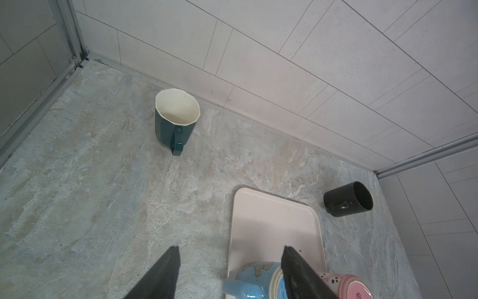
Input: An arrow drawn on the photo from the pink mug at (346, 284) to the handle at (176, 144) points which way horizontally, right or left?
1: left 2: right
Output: 1: left
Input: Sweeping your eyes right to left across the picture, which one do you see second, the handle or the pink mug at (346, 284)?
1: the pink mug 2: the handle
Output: 2: the handle
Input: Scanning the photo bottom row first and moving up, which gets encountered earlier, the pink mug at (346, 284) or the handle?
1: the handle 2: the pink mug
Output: 2: the pink mug
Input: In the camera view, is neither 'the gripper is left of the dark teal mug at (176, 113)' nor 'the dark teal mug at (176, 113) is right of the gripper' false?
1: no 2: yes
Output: 1: no
